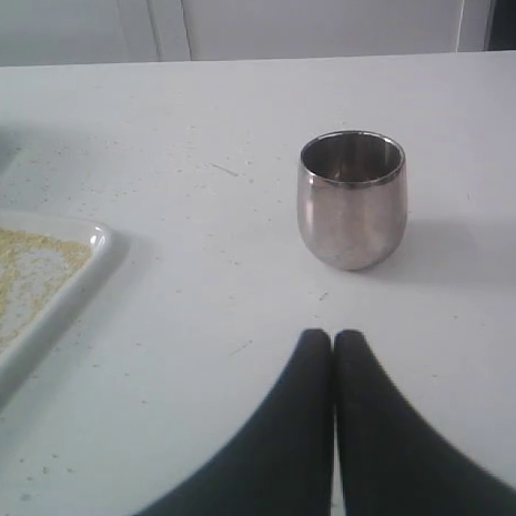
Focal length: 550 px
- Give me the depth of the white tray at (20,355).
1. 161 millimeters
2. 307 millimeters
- 2.
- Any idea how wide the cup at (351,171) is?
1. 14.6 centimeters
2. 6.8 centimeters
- 2.
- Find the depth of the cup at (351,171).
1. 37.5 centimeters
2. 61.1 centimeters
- 1.
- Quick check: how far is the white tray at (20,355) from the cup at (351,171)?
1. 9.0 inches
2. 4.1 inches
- 1.
